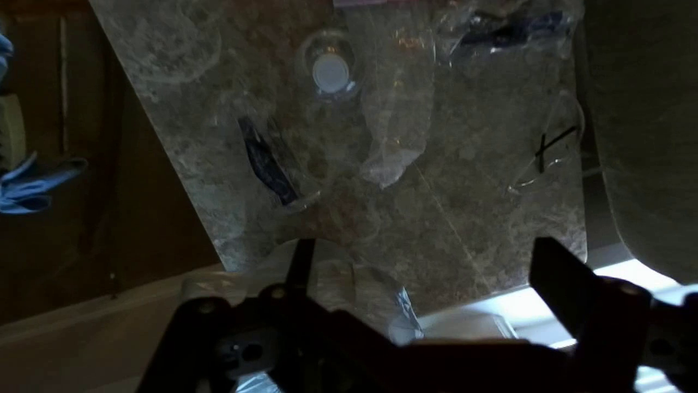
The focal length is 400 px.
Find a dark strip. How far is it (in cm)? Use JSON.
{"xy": [267, 159], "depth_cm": 48.1}
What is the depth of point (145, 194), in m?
1.116
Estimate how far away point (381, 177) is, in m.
0.552
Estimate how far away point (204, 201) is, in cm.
55.4
